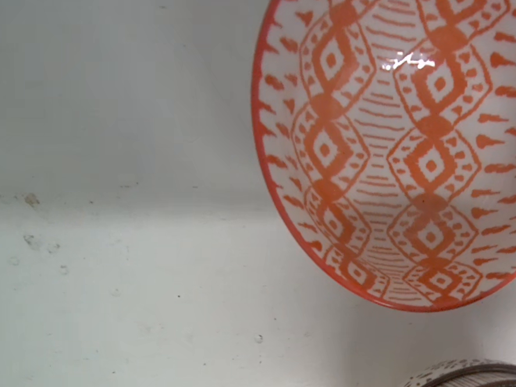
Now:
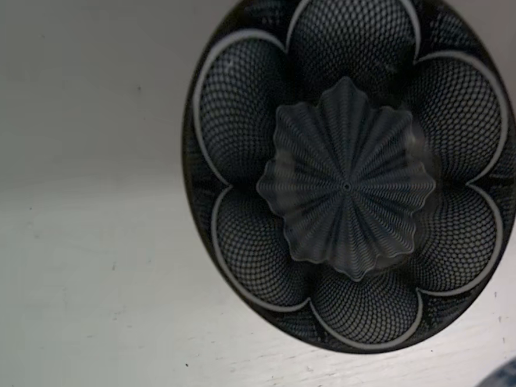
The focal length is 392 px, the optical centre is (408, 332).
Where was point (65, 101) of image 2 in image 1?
[188, 351]
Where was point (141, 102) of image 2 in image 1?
[260, 349]
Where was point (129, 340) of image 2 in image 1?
out of view
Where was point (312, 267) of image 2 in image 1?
out of view
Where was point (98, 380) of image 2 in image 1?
out of view
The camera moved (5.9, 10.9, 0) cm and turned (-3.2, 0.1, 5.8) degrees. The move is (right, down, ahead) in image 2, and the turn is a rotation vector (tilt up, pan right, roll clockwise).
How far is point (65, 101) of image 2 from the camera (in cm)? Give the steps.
In image 1: (188, 351)
Lens distortion: small, but non-square pixels can throw off triangulation
Depth ~ 18.2 cm
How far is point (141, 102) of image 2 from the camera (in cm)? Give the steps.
In image 1: (260, 349)
Lens distortion: small, but non-square pixels can throw off triangulation
Depth ~ 19.1 cm
